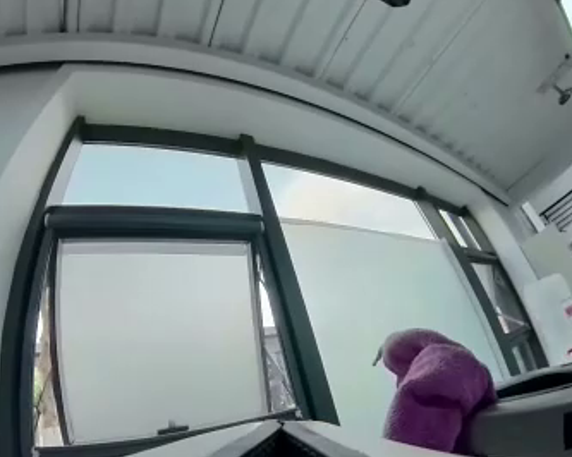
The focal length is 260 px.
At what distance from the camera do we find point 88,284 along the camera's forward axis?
0.77 meters

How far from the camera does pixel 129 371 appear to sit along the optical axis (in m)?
0.67

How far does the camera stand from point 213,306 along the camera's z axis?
3.046ft

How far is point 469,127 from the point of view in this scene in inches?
85.28

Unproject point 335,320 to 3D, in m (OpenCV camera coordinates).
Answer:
(0.214, 0.379, 1.030)

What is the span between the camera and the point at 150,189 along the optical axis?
43.11 inches

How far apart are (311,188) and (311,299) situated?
0.76 meters

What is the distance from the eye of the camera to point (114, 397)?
23.73 inches

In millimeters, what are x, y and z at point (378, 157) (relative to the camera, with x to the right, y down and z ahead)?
(662, -531, 1874)

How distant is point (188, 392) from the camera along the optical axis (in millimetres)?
716

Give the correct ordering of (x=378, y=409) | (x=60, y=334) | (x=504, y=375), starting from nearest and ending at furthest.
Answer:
1. (x=60, y=334)
2. (x=378, y=409)
3. (x=504, y=375)

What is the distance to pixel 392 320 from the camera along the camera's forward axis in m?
1.18

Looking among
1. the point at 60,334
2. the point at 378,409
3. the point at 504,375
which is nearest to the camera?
the point at 60,334

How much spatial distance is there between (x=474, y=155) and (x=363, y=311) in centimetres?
240.1

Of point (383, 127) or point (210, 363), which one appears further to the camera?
point (383, 127)

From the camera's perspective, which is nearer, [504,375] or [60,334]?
[60,334]

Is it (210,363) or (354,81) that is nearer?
(210,363)

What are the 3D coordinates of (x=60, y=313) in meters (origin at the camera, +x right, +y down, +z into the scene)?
(-0.757, 0.241, 0.667)

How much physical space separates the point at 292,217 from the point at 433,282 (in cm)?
102.5

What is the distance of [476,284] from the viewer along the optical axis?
1698 mm

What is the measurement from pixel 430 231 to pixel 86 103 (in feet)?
7.87

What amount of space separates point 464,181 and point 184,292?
105.10 inches

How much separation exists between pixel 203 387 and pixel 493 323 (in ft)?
6.38
